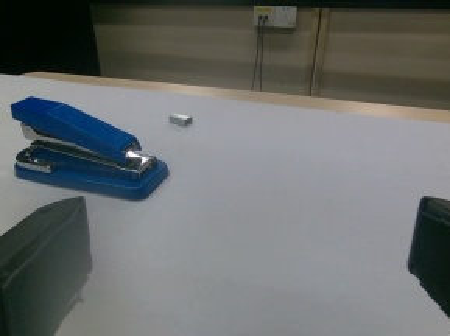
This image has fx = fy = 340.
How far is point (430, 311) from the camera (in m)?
0.173
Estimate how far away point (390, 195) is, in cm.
25.6
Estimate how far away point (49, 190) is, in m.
0.276
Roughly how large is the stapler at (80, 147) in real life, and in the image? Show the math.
Actual size: about 12.8 cm
Opposite edges: (26, 137), (166, 165)
Size in the image = sqrt((166 - 26)^2 + (165 - 137)^2) = 143 px
